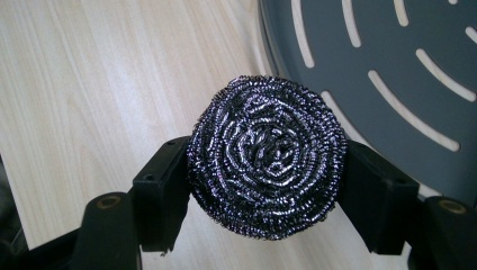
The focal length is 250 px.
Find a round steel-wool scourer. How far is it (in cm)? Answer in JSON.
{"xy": [267, 149], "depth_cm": 7.4}
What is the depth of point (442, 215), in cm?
5.8
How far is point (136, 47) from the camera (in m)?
0.203
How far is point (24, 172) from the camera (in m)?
0.201
